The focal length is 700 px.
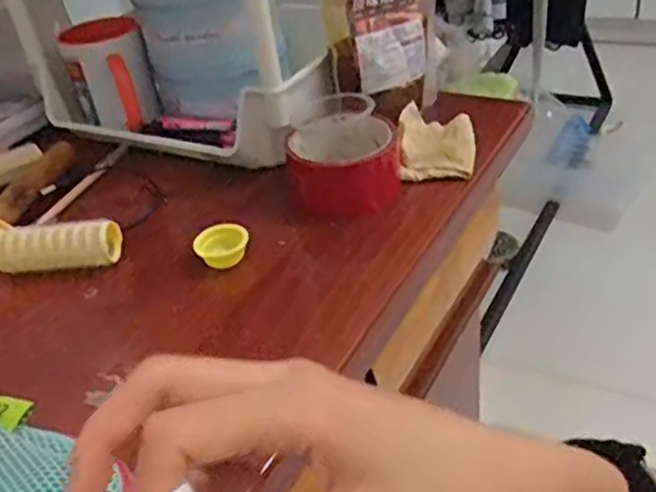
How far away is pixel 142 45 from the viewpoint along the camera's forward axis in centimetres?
66.1

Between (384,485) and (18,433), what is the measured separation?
0.689 ft

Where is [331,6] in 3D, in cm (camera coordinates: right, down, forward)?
(0.3, -18.7, 54.4)

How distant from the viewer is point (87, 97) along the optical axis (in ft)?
2.20

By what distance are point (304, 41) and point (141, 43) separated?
0.508 feet

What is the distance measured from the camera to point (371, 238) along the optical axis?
0.53 meters

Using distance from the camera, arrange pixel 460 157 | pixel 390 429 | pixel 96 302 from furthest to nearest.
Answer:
pixel 460 157
pixel 96 302
pixel 390 429

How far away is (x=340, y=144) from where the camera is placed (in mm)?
572

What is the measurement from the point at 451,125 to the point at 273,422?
17.58 inches

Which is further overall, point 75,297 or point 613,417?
point 613,417

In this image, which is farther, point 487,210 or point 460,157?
point 487,210

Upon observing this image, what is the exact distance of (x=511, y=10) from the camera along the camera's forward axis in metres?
1.42

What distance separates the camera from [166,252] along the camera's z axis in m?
0.51

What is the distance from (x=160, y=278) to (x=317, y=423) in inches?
12.36

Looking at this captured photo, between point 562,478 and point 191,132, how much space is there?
488 millimetres

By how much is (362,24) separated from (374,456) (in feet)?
1.45

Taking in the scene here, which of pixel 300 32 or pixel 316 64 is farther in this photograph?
pixel 300 32

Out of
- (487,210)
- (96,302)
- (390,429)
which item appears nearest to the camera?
(390,429)

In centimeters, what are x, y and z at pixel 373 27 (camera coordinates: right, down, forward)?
(3.8, -18.1, 57.7)

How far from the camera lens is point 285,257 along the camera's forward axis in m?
0.50

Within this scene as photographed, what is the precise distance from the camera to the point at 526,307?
6.531 feet

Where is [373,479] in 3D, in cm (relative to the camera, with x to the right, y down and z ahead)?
(1.3, 6.9, 20.5)

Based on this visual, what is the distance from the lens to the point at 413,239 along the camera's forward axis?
54.8 cm
